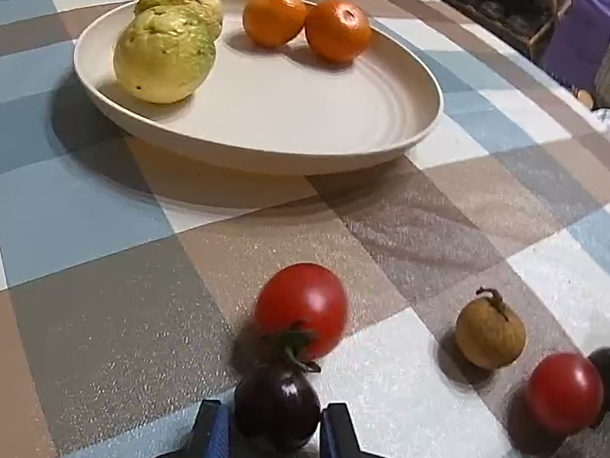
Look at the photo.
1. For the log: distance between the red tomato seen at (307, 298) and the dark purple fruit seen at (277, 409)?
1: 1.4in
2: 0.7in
1
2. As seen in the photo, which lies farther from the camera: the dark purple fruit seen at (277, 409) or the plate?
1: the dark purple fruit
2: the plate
2
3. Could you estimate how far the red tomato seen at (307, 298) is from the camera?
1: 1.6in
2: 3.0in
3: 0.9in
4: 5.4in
4
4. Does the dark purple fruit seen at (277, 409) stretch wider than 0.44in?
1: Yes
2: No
1
